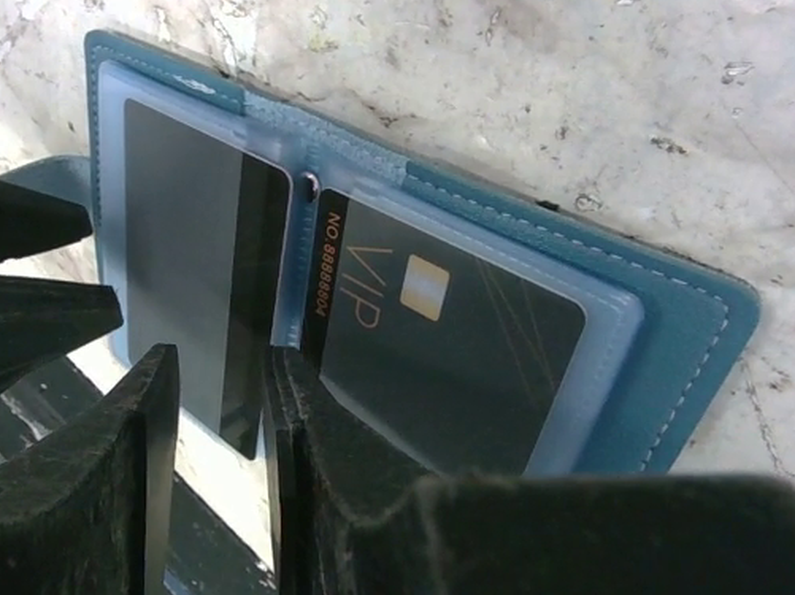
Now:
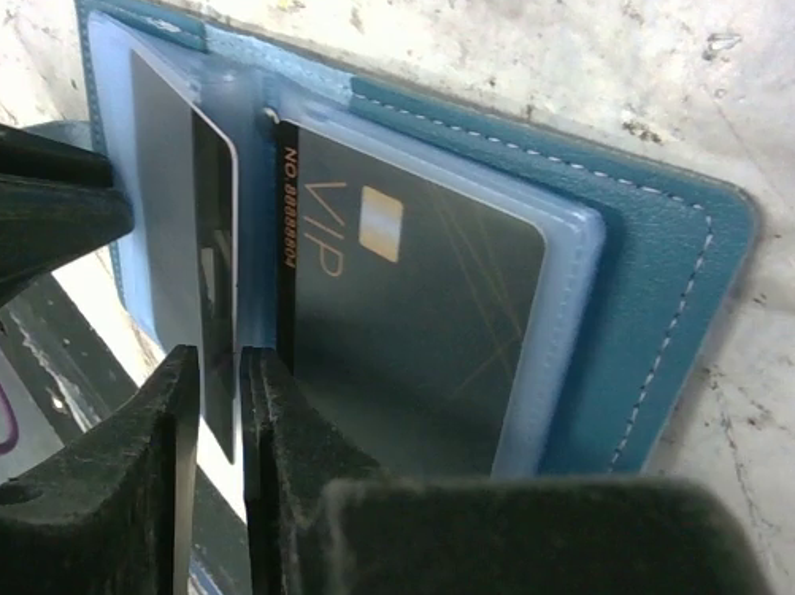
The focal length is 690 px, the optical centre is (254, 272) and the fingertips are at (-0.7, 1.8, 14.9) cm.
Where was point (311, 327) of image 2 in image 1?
[340, 366]
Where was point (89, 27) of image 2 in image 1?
[99, 74]
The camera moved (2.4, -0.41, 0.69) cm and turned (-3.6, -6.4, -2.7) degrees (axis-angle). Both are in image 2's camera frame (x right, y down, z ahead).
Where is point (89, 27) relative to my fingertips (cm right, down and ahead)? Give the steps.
In image 1: (99, 74)
Lens distortion: small
Corrected for the turn = (99, 74) rotated by (3.6, 6.4, 2.7) degrees = (186, 25)
Parallax in x = 186 − 89 = 97 px
Pixels from centre = 186 − 254 = -68 px
Depth = (focal length × move right − pixels from centre × move ahead) ÷ parallax = (690 × 2.4 − (-68) × 0.69) ÷ 97 = (1656 − (-46.92)) ÷ 97 = 1702.92 ÷ 97 = 17.6 cm
Right of the camera = (x − centre x) × depth ÷ focal length = (89 − 254) × 17.6 ÷ 690 = -4.2 cm
Down from the camera = (y − centre y) × depth ÷ focal length = (27 − 272) × 17.6 ÷ 690 = -6.2 cm
From the fingertips = (right, down, depth) − fingertips = (-4.2, -6.2, 17.6) − (-0.7, 1.8, 14.9) = (-3.5, -8.0, 2.7) cm
Between the fingers? no
